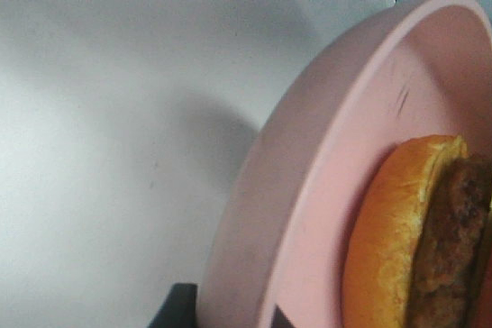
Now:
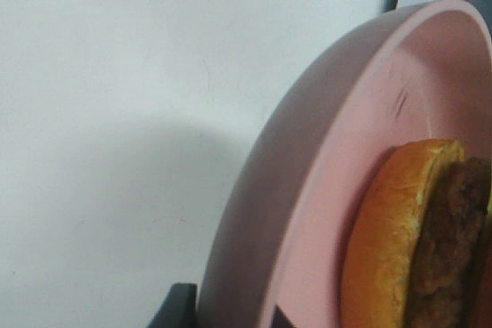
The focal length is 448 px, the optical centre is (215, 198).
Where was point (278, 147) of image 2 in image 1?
moved
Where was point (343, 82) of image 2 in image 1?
moved
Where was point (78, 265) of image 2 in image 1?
out of view
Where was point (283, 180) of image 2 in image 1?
moved
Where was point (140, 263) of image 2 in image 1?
out of view
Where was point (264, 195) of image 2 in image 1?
moved
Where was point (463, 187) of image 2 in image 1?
moved
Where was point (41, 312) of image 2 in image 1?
out of view
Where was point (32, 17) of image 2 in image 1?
out of view
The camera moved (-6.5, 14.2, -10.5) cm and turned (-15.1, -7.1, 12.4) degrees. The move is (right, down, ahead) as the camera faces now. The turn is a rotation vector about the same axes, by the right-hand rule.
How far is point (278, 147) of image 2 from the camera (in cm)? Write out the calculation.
Match in image 1: it moved, so can't triangulate
Depth ≈ 8.6 cm
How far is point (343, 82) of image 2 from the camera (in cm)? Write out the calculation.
Match in image 1: it moved, so can't triangulate
Depth ≈ 8.6 cm
